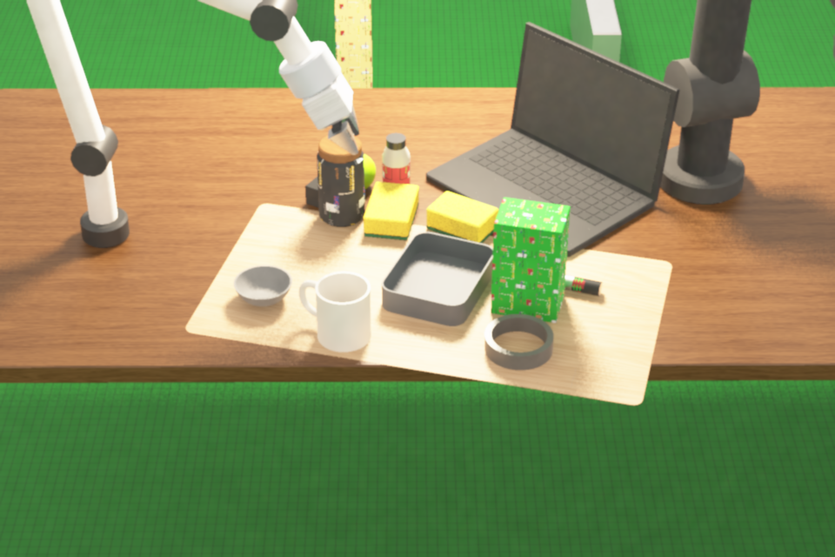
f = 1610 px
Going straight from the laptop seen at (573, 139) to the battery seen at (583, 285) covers 0.35 m.
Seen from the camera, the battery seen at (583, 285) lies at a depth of 2.28 m.
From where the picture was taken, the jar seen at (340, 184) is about 2.37 m away.
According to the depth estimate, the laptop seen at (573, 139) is 2.54 m from the camera.
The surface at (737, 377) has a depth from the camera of 2.17 m.
